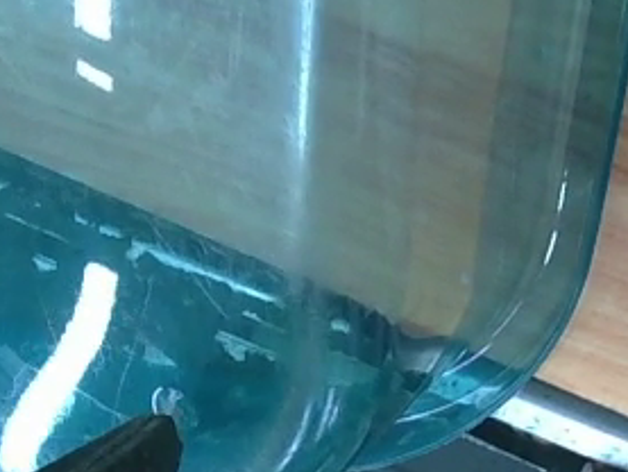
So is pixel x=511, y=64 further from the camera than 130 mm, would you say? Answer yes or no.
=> Yes
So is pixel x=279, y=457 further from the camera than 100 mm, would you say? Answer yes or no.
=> Yes
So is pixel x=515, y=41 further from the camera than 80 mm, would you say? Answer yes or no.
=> Yes
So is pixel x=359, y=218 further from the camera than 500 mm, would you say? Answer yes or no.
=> No
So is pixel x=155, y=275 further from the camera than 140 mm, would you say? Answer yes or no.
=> Yes
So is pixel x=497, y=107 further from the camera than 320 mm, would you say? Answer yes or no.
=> No
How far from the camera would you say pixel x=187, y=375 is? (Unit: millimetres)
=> 264 mm
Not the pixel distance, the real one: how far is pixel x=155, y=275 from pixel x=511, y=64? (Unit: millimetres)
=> 118 mm
